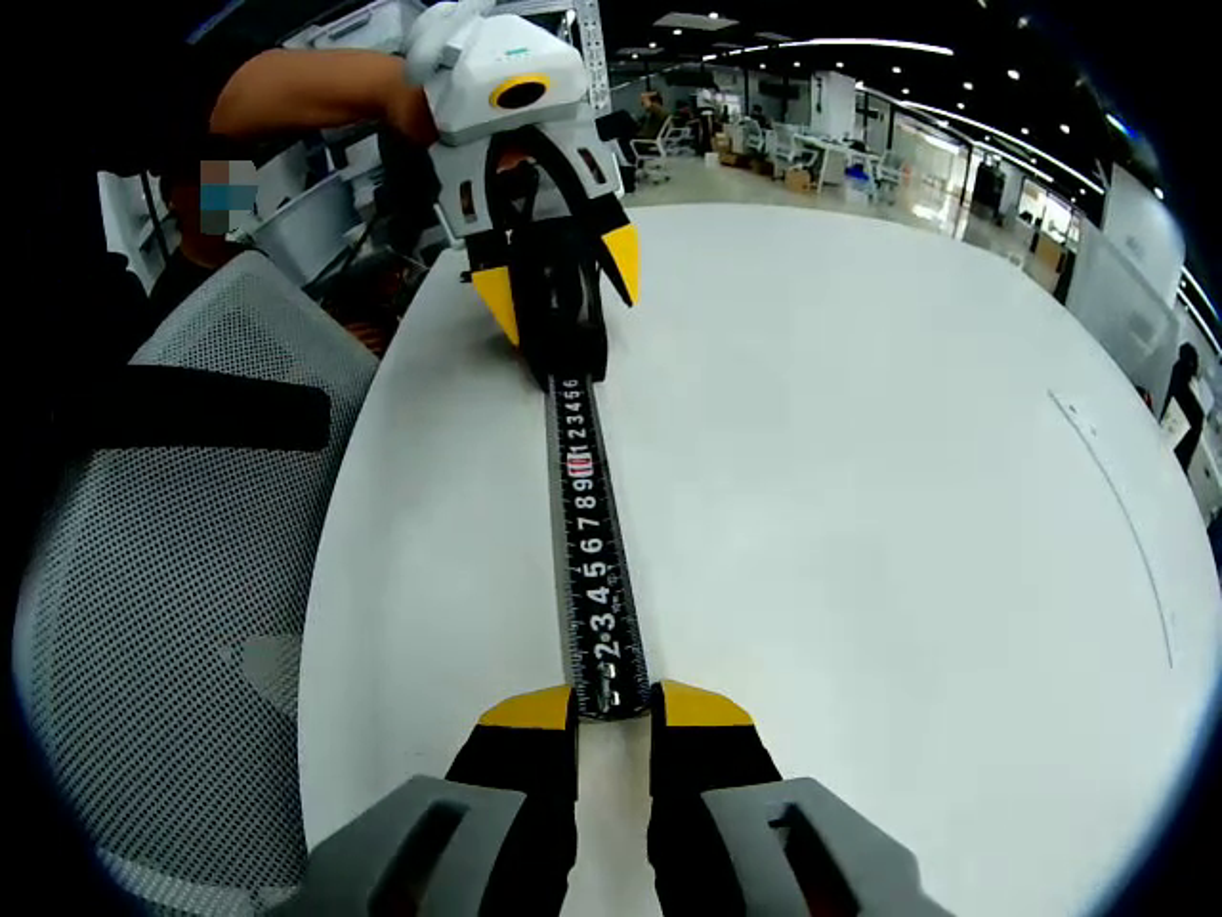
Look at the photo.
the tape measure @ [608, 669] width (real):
2.4cm
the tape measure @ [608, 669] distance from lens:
11.7cm
